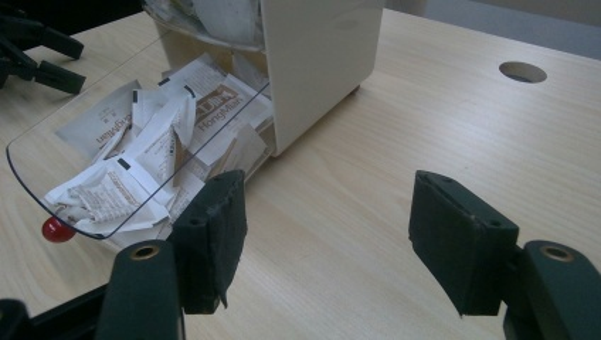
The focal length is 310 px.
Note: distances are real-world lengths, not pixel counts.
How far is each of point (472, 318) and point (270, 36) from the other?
0.199 metres

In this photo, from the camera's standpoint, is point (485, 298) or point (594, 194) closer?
point (485, 298)

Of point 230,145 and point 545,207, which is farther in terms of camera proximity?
point 545,207

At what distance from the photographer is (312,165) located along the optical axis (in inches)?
10.25

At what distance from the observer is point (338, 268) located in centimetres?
19.8

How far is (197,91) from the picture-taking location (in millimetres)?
237

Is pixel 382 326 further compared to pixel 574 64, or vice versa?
pixel 574 64

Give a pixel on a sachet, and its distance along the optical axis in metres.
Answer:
[107, 191], 0.185 metres

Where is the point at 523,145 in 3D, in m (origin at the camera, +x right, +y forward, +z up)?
(0.198, 0.271, 0.022)

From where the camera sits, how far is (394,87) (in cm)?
33.8

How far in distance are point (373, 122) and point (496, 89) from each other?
5.99 inches

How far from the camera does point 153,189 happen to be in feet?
0.616

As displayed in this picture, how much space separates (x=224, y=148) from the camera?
20.4cm

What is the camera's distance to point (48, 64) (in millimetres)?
315

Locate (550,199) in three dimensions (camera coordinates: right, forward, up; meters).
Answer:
(0.190, 0.231, -0.022)

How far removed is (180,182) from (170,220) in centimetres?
2.4

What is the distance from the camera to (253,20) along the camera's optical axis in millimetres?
166

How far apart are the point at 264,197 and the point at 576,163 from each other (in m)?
0.260
